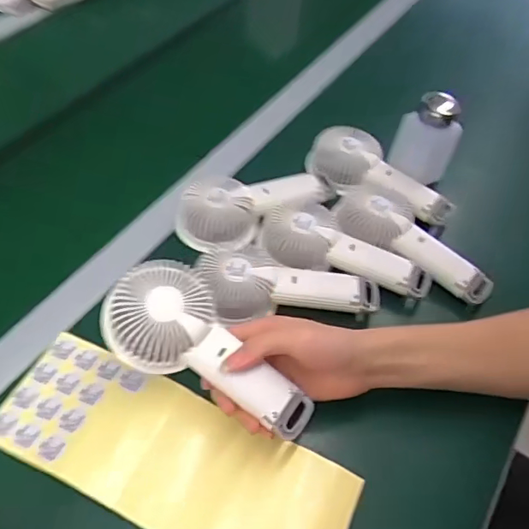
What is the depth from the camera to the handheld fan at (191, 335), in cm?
40.7
